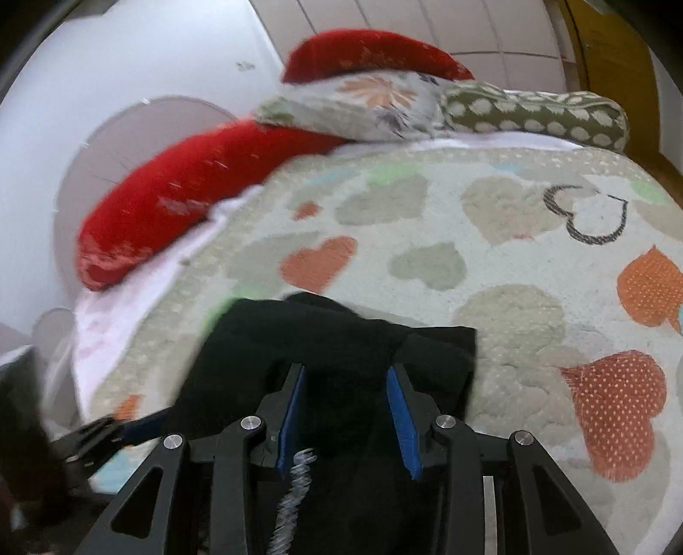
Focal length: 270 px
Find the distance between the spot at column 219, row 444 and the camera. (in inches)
2.4 in

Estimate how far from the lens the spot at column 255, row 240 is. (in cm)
38.3 cm

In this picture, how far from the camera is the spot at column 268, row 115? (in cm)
54.0 cm

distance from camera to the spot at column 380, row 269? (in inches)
9.4 in

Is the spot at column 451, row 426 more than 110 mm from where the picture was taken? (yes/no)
no

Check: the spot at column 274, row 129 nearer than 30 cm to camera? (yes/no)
no

